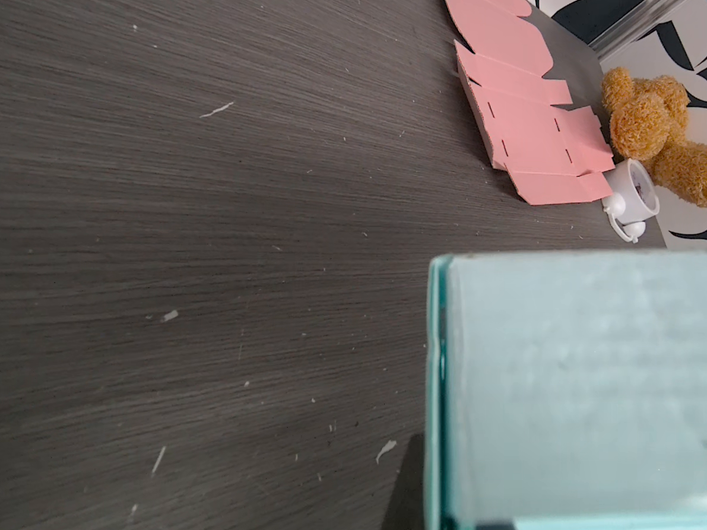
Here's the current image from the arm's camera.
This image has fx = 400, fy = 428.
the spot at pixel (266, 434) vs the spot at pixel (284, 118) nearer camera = The spot at pixel (266, 434).
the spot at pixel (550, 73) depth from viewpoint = 20.7 in.
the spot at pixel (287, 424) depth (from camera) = 8.9 in.
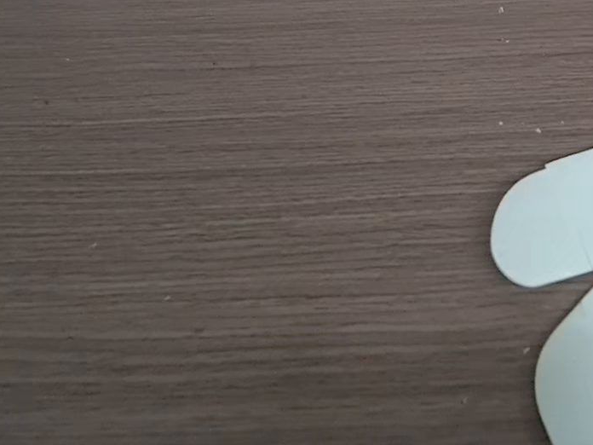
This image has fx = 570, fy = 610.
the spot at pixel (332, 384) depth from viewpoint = 7.0 in.
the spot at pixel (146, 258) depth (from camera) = 8.7 in.
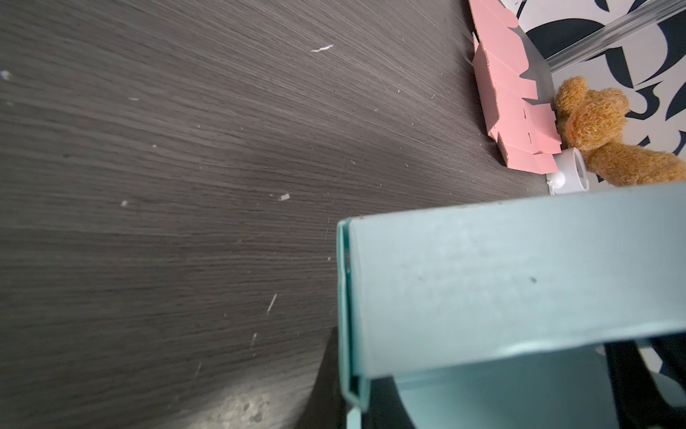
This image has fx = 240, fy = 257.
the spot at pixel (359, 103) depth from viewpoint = 7.8 in.
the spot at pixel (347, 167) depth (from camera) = 7.1 in.
